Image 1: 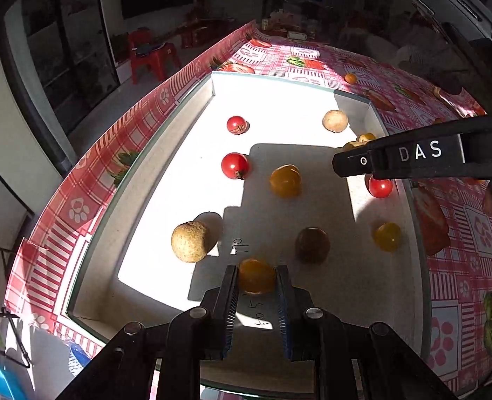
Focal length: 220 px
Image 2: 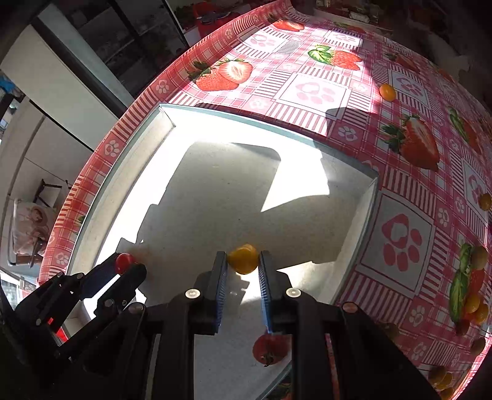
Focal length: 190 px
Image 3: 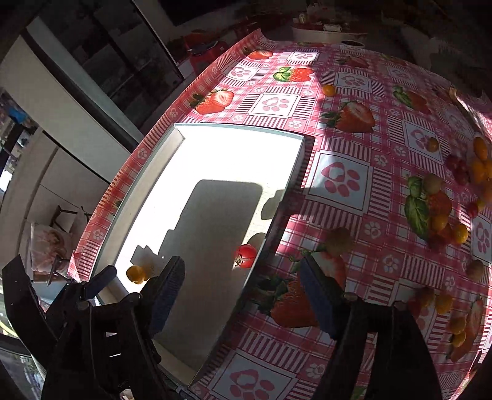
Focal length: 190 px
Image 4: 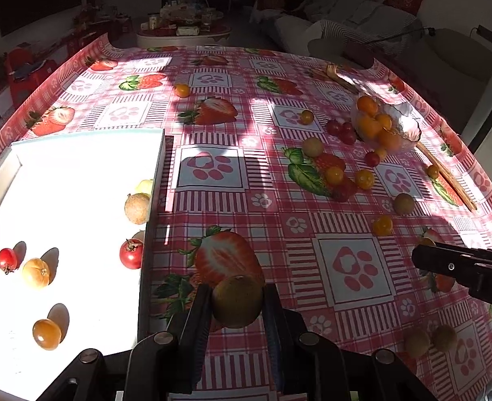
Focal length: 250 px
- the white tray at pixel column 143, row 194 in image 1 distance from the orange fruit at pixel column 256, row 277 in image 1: 11.1cm.
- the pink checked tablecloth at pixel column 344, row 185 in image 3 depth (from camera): 18.6cm.
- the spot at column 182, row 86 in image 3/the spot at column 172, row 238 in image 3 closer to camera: The spot at column 172, row 238 in image 3.
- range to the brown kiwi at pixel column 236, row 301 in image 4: 10.1cm.
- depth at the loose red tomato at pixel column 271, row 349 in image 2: 9.1cm.
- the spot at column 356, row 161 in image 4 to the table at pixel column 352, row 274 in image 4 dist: 17.2cm.
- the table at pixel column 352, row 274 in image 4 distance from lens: 19.8cm.
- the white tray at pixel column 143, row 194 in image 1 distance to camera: 15.9cm.
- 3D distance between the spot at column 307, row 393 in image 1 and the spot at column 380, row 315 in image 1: 7.8cm.
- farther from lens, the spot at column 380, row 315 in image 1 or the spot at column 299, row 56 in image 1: The spot at column 299, row 56 in image 1.
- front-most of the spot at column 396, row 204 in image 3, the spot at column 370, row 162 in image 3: The spot at column 396, row 204 in image 3.
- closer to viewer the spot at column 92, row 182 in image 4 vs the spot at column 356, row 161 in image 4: The spot at column 92, row 182 in image 4.
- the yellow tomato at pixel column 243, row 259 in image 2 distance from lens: 11.7cm.
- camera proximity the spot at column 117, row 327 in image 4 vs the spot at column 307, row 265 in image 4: The spot at column 117, row 327 in image 4.
